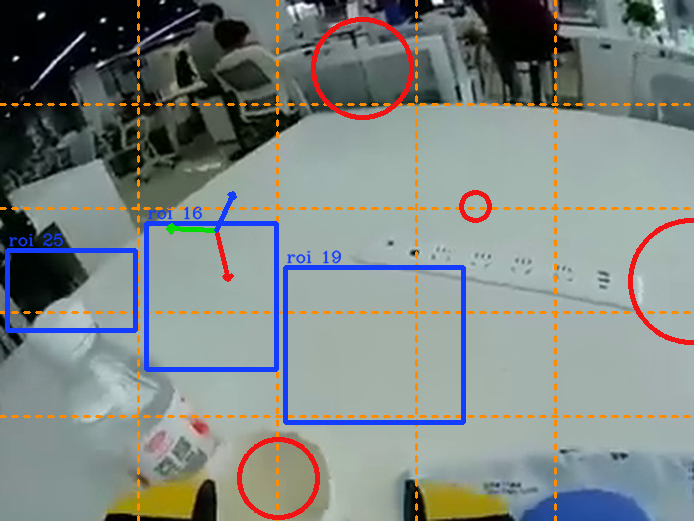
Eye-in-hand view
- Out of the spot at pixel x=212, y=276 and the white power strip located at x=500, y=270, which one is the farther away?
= spot at pixel x=212, y=276
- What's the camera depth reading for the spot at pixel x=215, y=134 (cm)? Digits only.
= 377.9
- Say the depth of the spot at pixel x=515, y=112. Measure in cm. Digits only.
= 79.7
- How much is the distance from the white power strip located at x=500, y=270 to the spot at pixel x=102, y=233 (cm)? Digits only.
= 197.8
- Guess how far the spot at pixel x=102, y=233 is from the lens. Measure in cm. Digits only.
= 177.4
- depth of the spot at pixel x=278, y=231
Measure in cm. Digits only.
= 55.4
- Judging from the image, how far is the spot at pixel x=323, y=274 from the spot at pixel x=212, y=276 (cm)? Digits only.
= 15.7
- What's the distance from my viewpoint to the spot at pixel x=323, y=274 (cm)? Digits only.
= 44.3
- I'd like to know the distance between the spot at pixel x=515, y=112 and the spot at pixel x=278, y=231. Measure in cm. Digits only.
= 61.1
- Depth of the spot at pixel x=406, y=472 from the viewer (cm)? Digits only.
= 23.7
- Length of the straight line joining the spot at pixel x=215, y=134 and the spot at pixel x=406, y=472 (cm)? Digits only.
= 405.2
